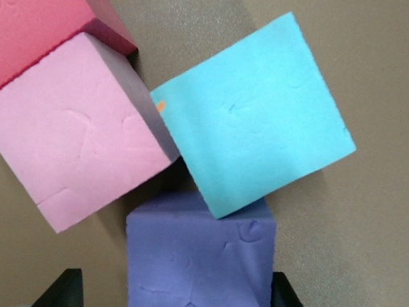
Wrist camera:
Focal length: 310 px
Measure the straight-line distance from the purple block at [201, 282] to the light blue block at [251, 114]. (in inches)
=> approx. 2.9 inches
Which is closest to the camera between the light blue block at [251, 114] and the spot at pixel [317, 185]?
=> the light blue block at [251, 114]
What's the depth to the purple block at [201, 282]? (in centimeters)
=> approx. 13.1 centimeters
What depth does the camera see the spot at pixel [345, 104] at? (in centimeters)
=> approx. 17.6 centimeters
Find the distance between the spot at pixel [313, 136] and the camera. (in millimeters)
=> approx. 122 millimeters
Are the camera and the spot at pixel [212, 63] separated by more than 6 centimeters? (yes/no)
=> yes
